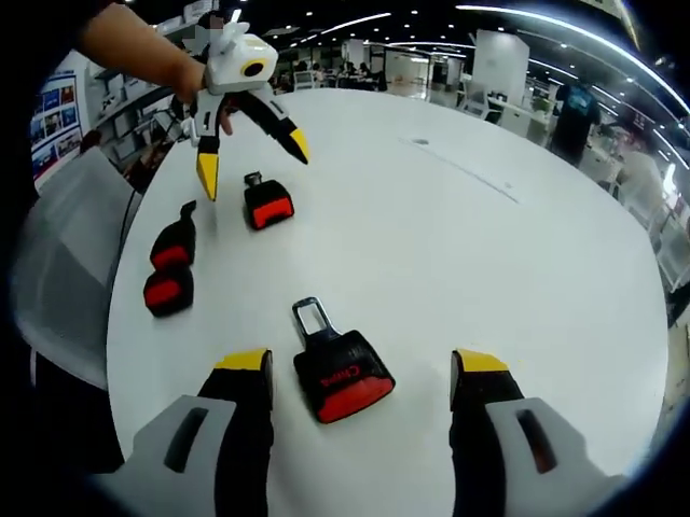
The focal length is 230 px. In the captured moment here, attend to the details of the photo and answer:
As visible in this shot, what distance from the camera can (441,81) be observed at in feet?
12.49

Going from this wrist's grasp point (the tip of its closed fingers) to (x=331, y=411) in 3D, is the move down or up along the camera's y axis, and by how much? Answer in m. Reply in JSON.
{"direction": "down", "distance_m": 0.032}

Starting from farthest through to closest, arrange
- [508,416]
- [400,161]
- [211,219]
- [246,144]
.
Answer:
1. [246,144]
2. [400,161]
3. [211,219]
4. [508,416]

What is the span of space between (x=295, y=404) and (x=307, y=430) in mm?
21

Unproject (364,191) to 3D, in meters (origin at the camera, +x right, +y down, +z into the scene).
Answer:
(0.018, -0.091, 0.321)

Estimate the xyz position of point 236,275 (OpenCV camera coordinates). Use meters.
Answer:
(-0.119, 0.022, 0.213)

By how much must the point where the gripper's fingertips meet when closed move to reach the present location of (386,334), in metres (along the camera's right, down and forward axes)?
(0.023, 0.002, 0.046)

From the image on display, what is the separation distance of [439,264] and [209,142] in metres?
0.27

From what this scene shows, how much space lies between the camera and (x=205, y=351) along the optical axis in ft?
0.50

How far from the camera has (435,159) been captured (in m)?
0.42

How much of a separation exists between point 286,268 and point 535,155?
0.90m

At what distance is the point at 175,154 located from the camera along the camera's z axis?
1.959 ft

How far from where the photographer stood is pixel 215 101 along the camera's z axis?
0.17 metres

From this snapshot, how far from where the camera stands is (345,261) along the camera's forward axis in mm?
226

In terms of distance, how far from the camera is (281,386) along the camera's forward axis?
14.0cm

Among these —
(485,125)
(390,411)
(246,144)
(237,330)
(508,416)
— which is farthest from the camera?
(485,125)

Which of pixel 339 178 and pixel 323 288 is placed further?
pixel 339 178

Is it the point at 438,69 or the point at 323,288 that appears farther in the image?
the point at 438,69

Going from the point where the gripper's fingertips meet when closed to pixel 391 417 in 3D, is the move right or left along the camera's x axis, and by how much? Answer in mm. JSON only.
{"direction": "right", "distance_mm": 23}

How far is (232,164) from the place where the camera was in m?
0.43

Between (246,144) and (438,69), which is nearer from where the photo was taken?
(246,144)

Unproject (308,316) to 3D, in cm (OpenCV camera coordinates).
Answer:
(-3.6, 5.1, 18.3)

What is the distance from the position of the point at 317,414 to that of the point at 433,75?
5956mm

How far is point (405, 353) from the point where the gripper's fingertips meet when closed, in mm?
51

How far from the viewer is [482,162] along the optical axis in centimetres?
44.3

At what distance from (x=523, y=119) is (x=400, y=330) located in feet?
9.89

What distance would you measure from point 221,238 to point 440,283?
0.26 metres
